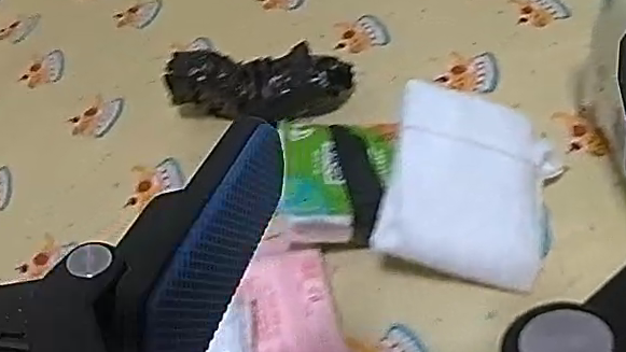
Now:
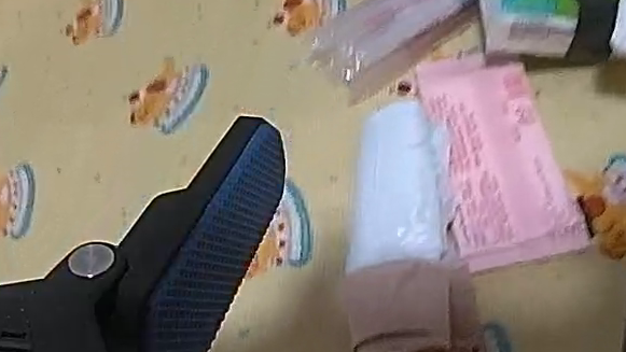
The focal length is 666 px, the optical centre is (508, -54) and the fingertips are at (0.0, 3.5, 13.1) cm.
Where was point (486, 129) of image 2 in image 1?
[285, 306]
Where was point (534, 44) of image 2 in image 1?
[321, 236]
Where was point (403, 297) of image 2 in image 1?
out of view
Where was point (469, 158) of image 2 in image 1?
[271, 330]
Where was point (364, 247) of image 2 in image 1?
out of view
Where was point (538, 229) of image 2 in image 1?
out of view
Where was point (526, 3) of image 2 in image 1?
[305, 207]
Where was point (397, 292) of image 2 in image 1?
out of view
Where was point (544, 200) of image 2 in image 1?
out of view
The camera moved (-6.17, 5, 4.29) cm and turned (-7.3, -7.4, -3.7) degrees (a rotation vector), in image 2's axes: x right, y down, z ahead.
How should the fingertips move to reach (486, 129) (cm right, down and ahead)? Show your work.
Same point in image 1: (285, 306)
Lens distortion: too large to triangulate
Depth ≈ 21.8 cm
Right of the camera ≈ -0.7 cm
Down from the camera ≈ 6.2 cm
From the fingertips = (right, down, depth) - fingertips = (-0.7, 6.2, 21.8) - (0.0, 3.5, 13.1) = (-0.7, 2.7, 8.7) cm
Would closing now pinch that exact spot? no
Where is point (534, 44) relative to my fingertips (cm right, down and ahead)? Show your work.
Same point in image 1: (321, 236)
Lens distortion: too large to triangulate
Depth ≈ 23.5 cm
Right of the camera = (x - centre x) · depth / focal length = (534 - 508) · 23.5 / 666 = 0.9 cm
Down from the camera = (y - centre y) · depth / focal length = (44 - (-54)) · 23.5 / 666 = 3.5 cm
From the fingertips = (right, down, depth) - fingertips = (0.9, 3.5, 23.5) - (0.0, 3.5, 13.1) = (0.9, 0.0, 10.4) cm
Would closing now pinch that exact spot? no
